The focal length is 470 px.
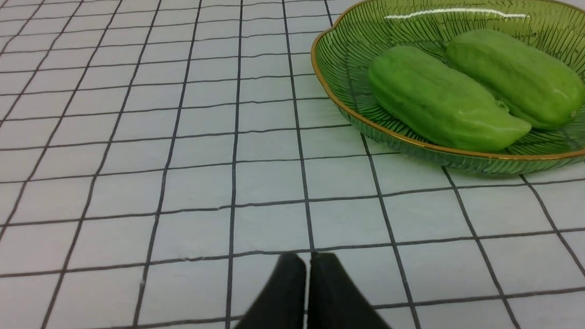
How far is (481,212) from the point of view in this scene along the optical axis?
289 mm

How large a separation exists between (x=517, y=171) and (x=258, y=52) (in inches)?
10.26

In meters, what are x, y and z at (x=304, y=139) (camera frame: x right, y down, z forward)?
(0.009, -0.019, 0.349)

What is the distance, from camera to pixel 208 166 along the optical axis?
1.078 ft

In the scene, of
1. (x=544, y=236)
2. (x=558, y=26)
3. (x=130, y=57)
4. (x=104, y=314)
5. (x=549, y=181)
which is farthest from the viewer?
(x=130, y=57)

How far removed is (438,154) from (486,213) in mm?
47

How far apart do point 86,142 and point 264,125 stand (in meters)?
0.13

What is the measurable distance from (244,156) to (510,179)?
0.18 metres

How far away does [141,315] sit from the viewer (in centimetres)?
24.3

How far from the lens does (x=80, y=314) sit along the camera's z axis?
0.24 meters

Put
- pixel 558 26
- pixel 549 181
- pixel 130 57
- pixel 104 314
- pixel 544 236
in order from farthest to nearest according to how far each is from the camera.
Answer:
pixel 130 57 → pixel 558 26 → pixel 549 181 → pixel 544 236 → pixel 104 314

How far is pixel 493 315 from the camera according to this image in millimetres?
236

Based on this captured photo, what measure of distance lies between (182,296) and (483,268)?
16.3cm

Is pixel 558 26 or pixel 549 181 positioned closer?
pixel 549 181

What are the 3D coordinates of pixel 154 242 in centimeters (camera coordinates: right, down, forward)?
(-8.1, 4.6, 28.0)

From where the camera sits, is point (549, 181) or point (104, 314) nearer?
point (104, 314)

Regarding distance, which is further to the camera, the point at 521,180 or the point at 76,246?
the point at 521,180

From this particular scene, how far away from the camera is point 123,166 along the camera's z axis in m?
0.33

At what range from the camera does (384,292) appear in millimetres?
248

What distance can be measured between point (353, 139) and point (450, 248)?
111 mm

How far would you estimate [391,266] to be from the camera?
0.856 ft

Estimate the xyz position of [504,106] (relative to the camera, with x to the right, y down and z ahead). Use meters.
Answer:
(0.137, -0.037, 0.306)

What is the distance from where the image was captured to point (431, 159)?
0.30 m
